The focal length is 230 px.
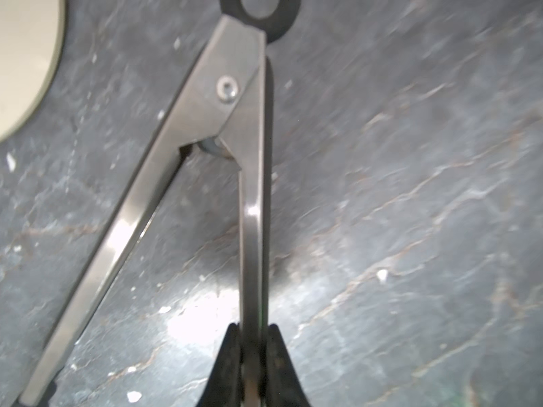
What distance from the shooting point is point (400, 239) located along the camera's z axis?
13.2 centimetres

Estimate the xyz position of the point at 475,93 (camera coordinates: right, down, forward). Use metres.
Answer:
(0.103, -0.052, 0.123)

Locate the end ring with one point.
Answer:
[262,14]

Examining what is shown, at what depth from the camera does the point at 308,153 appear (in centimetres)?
11.8

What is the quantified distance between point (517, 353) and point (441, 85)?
6.42 inches

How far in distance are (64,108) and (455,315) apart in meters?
0.24

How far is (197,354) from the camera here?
12.9 centimetres

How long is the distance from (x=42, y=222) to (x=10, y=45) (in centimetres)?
7.4

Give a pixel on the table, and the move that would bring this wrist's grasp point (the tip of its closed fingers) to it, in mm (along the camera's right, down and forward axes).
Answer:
[436,175], offset (94, -65, 33)

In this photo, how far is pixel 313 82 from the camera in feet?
0.37

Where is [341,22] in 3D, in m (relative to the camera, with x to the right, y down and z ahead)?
(0.032, -0.080, 0.110)

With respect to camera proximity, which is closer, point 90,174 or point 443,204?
point 90,174

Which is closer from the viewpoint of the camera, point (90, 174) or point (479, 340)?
point (90, 174)

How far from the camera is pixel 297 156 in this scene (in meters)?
0.12

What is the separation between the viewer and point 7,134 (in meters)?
0.10

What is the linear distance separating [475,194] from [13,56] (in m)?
0.23

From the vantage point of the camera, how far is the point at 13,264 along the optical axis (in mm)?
108

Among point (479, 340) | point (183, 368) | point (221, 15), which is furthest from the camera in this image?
point (479, 340)

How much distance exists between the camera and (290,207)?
0.12 m
